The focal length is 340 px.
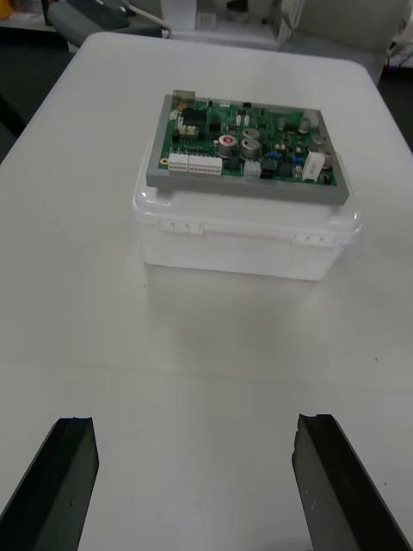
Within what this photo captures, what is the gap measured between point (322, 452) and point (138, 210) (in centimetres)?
29.9

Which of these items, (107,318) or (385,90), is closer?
(107,318)

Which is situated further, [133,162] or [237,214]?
[133,162]

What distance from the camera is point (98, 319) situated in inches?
15.14

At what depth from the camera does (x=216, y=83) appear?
0.762 metres

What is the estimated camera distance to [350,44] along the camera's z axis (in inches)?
64.79

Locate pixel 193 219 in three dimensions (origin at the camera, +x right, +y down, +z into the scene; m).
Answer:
(-0.011, -0.056, 0.351)

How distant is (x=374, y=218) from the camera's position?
0.531 metres

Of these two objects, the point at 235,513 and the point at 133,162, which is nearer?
the point at 235,513

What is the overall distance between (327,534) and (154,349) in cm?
29.2

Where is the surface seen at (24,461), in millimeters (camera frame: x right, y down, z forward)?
(-159, 167, 296)

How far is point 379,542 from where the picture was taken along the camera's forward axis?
0.236ft

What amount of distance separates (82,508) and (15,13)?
3.307 metres

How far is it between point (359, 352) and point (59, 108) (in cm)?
66.9

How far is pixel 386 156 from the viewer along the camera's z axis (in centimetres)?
64.3

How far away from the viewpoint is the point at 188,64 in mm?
817

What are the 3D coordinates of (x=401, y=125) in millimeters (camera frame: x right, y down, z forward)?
(1237, -933, 2089)

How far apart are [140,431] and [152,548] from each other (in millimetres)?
89

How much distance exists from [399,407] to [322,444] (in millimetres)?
318

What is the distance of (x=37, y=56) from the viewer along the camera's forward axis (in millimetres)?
2346

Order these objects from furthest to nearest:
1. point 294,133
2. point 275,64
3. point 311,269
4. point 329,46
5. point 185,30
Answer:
point 185,30 > point 329,46 > point 275,64 > point 311,269 > point 294,133

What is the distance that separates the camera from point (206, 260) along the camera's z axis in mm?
416

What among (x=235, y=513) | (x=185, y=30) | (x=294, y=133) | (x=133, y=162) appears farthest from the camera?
(x=185, y=30)
